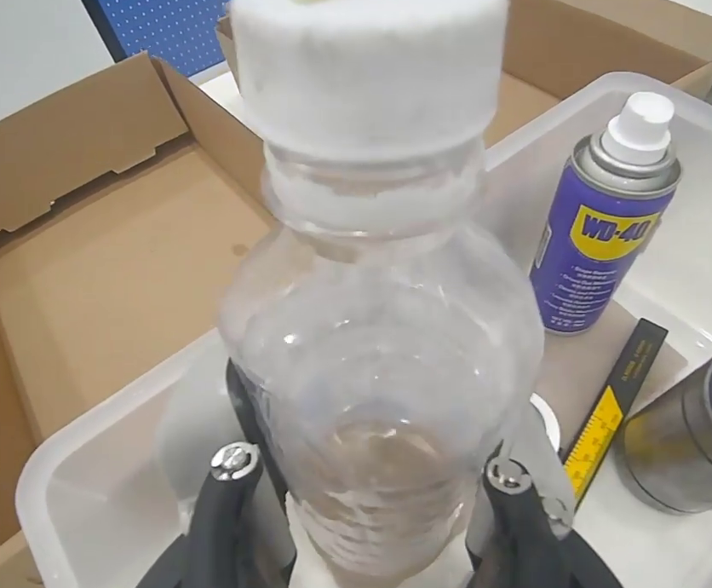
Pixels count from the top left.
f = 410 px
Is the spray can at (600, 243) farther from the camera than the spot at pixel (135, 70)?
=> No.
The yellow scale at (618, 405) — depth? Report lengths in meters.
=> I'd estimate 0.19 m.
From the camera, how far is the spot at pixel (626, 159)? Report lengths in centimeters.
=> Maybe 15 cm.
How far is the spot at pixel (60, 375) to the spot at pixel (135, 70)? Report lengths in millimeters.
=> Roughly 246 mm.
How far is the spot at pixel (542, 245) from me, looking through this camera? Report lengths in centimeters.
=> Approximately 20 cm.
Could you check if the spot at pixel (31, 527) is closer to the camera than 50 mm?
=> No.
